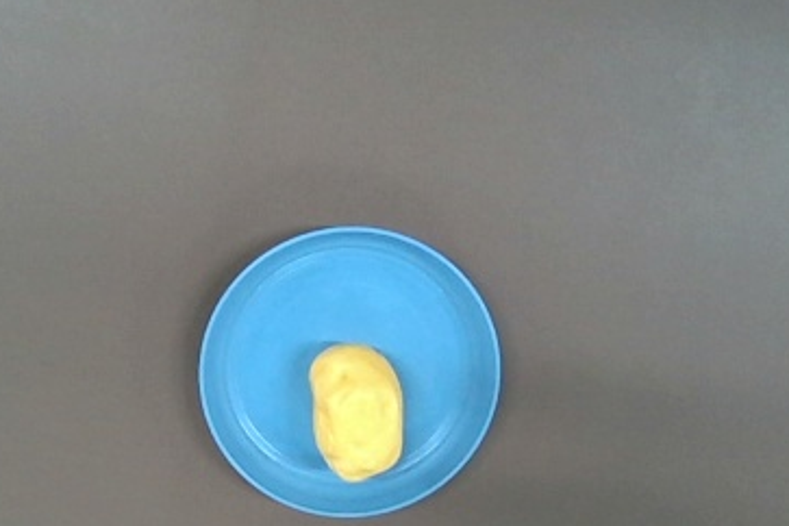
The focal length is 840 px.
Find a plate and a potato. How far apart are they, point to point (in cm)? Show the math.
Plate: pixel (342, 279), depth ≈ 55.3 cm
Potato: pixel (353, 409), depth ≈ 53.1 cm
Difference across the image ≈ 8.4 cm
Depth difference = 55.3 - 53.1 = 2.2 cm
Total distance = √(difference across the image² + depth difference²) = √(8.4² + 2.2²) = 8.7 cm
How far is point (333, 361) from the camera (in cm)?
54.6
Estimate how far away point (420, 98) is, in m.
0.53
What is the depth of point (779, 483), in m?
0.59
